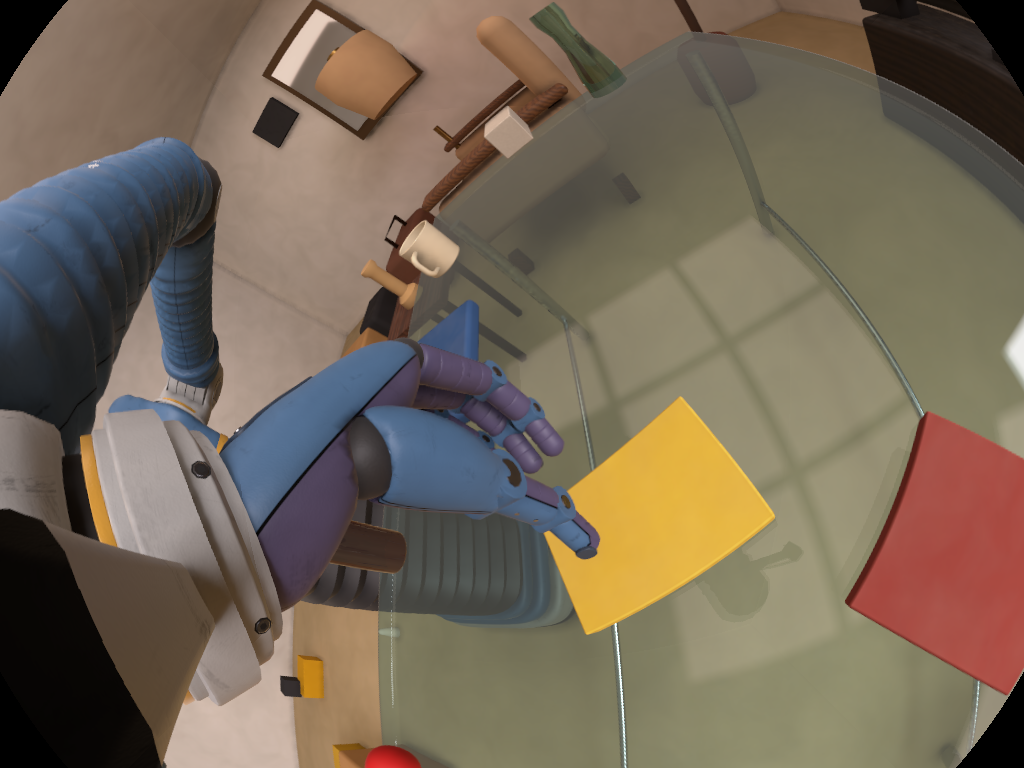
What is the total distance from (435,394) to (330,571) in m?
0.584

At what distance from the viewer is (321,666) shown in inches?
68.96

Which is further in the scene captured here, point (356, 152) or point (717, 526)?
point (356, 152)

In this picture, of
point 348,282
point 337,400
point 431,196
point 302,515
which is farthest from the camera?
point 348,282

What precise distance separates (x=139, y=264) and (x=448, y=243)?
25.00 inches

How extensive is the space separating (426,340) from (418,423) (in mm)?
483

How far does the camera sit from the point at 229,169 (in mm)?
2327

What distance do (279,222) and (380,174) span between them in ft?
4.315

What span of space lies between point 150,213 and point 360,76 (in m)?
2.238

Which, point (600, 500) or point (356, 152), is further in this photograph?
point (356, 152)

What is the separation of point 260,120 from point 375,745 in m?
4.770

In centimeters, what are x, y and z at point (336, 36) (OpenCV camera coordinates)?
(-139.0, -275.3, 157.1)

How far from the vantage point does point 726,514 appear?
0.584ft

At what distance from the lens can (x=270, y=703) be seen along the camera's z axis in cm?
172.6

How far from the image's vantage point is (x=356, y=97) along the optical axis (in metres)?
1.487

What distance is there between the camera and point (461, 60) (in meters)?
1.987

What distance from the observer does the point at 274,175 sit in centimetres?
254.0

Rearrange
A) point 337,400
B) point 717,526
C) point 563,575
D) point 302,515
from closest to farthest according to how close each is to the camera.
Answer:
1. point 302,515
2. point 337,400
3. point 717,526
4. point 563,575

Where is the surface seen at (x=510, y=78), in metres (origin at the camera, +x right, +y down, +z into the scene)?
(-0.012, -2.511, 2.149)

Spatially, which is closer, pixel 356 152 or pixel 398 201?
pixel 356 152

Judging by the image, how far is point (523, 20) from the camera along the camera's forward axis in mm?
1712

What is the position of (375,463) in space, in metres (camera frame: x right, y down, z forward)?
(-0.033, 0.019, 0.081)

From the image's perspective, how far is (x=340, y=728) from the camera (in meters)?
1.355
